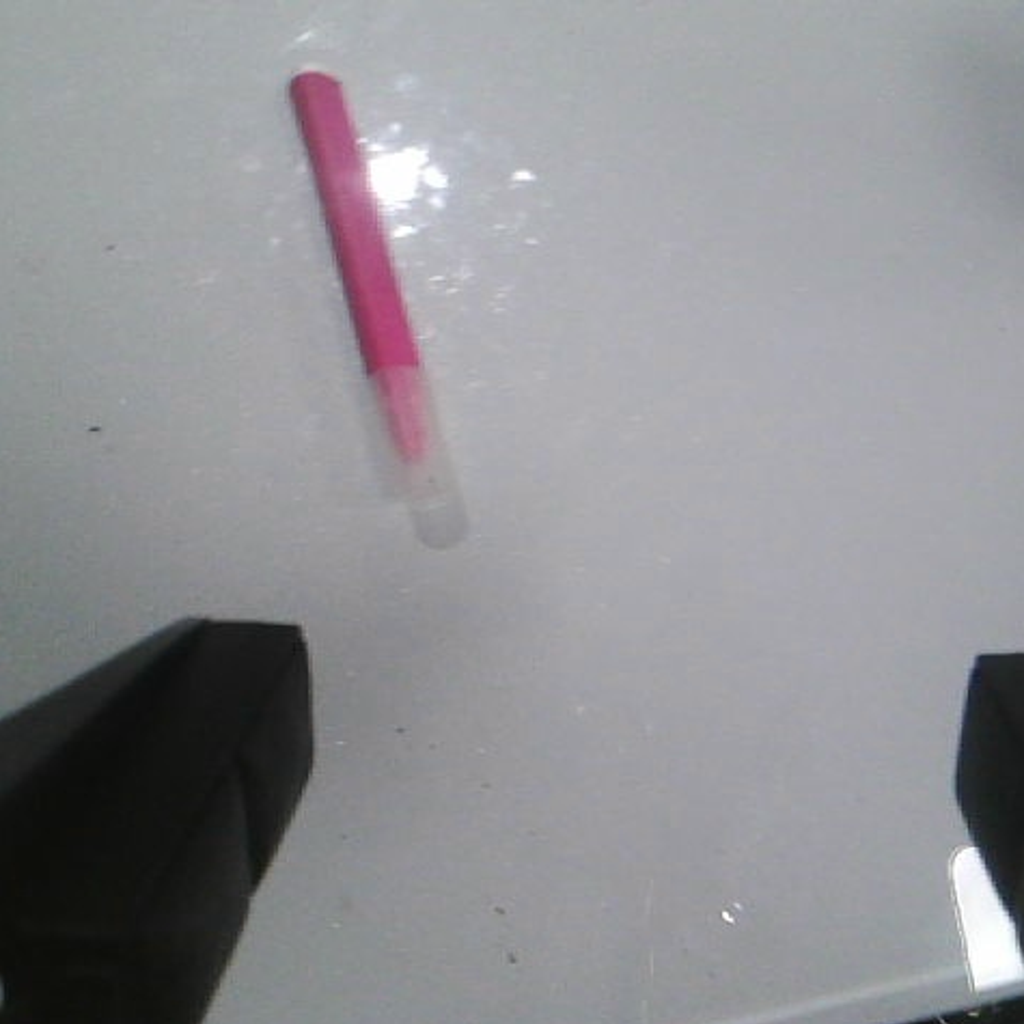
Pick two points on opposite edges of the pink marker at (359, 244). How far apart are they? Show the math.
Actual size ≈ 14.2 cm
Opposite edges: (311, 72), (443, 543)
Size in pixels = sqrt((443 - 311)^2 + (543 - 72)^2) = 489 px
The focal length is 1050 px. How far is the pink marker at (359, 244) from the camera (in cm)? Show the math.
Distance from the camera = focal length * actual size / size in pixels = 1050 * 14.2 / 489 = 30.5 cm
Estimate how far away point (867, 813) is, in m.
0.281
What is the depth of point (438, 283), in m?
0.309
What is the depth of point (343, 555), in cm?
28.9
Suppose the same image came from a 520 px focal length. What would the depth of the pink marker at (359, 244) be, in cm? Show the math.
Distance from the camera = focal length * actual size / size in pixels = 520 * 14.2 / 489 = 15.1 cm
